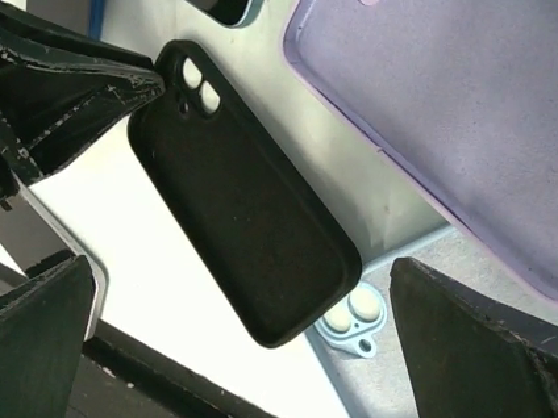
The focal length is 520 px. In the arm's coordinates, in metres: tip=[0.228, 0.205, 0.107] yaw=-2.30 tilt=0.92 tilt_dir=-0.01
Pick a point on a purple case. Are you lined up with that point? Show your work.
Purple case: pixel (490, 113)
Where the gripper would land if lowered vertically: (382, 208)
Error right in the image: about 0.042 m
Error up in the image: about 0.042 m
Image right, in the arm's axes = (cos(yaw), sin(yaw)) = (cos(-2.30), sin(-2.30)) = (-0.666, -0.746)
Image up, in the arm's axes = (-sin(yaw), cos(yaw)) = (0.746, -0.666)
Move = error right * image right + error up * image up = 0.042 * (-0.666, -0.746) + 0.042 * (0.746, -0.666) = (0.003, -0.059) m
New position = tip + move = (0.228, 0.205) + (0.003, -0.059) = (0.231, 0.146) m
Distance to move = sqrt(0.003^2 + (-0.059)^2) = 0.059 m
Lined up (within 0.02 m)? 0.059 >= 0.02, so no
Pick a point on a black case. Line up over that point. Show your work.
Black case: pixel (253, 207)
Where the gripper would land if lowered vertically: (382, 208)
Error right in the image: about -0.064 m
Error up in the image: about -0.008 m
Image right, in the arm's axes = (cos(yaw), sin(yaw)) = (cos(-2.30), sin(-2.30)) = (-0.666, -0.746)
Image up, in the arm's axes = (-sin(yaw), cos(yaw)) = (0.746, -0.666)
Move = error right * image right + error up * image up = -0.064 * (-0.666, -0.746) + (-0.008) * (0.746, -0.666) = (0.037, 0.053) m
New position = tip + move = (0.228, 0.205) + (0.037, 0.053) = (0.265, 0.258) m
Distance to move = sqrt(0.037^2 + 0.053^2) = 0.065 m
Lined up to begin with (within 0.02 m)? 0.065 >= 0.02, so no
